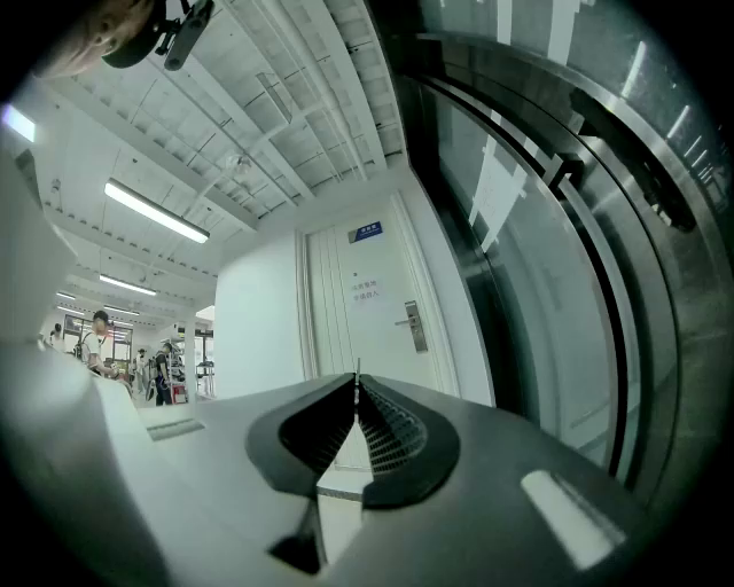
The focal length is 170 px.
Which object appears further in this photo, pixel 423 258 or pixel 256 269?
pixel 256 269

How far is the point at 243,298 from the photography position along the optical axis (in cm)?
162.7

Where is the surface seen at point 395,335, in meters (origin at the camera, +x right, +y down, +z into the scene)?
(0.193, 0.297, 1.101)

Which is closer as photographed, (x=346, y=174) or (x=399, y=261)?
(x=399, y=261)

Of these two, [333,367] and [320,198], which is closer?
[333,367]

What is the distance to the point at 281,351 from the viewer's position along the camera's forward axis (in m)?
1.305

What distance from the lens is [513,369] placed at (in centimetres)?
71.2

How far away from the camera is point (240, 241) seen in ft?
6.383

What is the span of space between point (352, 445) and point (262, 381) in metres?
0.973

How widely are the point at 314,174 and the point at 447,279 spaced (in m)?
1.603

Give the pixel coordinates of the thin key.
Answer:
(358, 368)

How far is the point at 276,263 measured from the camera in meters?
1.566

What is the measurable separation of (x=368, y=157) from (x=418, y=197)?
721mm

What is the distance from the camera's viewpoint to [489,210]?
2.137ft

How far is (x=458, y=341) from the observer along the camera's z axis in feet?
3.036

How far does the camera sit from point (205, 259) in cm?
231.6

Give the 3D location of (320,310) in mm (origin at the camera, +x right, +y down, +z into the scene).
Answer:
(-355, 159, 1334)

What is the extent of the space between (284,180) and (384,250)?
1.268m
